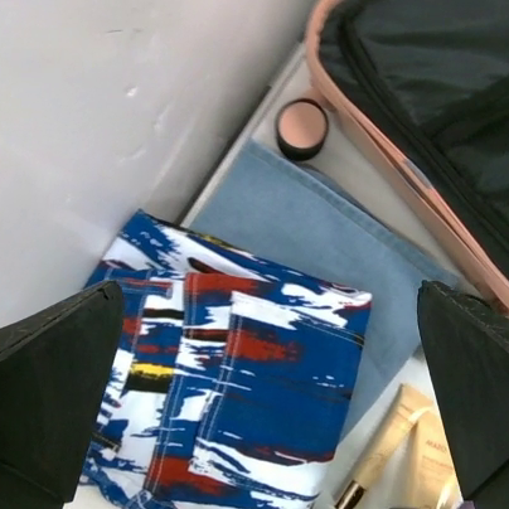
lateral correction for the patterned blue cloth seen at <221, 393> ... 5.0 centimetres to the left.
the denim cloth seen at <321, 231> left/right of gripper ... Right.
forward gap from the fingertips along the gripper's axis to the patterned blue cloth seen at <221, 393> ... 7.8 centimetres.
depth of the denim cloth seen at <321, 231> ... 47.2 centimetres.
